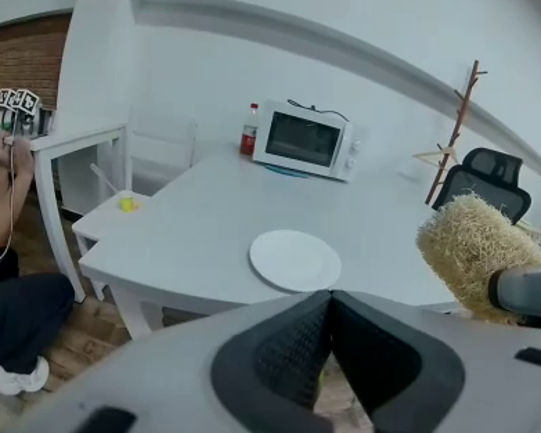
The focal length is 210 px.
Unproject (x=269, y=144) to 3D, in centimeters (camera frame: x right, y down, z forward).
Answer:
(-1.2, -27.2, 77.5)

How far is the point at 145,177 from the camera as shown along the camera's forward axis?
118.4cm

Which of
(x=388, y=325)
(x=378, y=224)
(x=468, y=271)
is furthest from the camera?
(x=378, y=224)

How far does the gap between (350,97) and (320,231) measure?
1.036 metres

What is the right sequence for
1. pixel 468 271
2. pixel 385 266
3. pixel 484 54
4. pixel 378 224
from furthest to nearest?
pixel 484 54
pixel 378 224
pixel 385 266
pixel 468 271

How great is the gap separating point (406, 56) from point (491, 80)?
80.7 centimetres

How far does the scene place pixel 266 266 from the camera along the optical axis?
1.051ft

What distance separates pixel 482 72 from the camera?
0.694 metres

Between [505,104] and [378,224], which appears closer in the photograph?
[378,224]

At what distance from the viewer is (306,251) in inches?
14.39

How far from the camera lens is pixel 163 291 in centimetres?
26.0

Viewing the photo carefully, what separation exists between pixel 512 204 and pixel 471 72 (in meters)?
0.998

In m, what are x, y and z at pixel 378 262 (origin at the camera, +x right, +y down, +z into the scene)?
(0.204, 0.094, 0.367)

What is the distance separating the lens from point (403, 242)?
44.6cm

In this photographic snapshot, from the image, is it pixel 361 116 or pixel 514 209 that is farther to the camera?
pixel 361 116

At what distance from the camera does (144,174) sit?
3.853 feet

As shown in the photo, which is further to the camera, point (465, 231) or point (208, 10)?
point (208, 10)

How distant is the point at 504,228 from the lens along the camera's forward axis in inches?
3.14

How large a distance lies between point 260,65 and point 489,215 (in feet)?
4.230

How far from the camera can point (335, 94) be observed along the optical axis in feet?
3.494

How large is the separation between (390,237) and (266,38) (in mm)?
1224

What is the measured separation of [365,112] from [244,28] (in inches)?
35.14

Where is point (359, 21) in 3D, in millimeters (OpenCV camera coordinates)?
(411, -1047, 761)
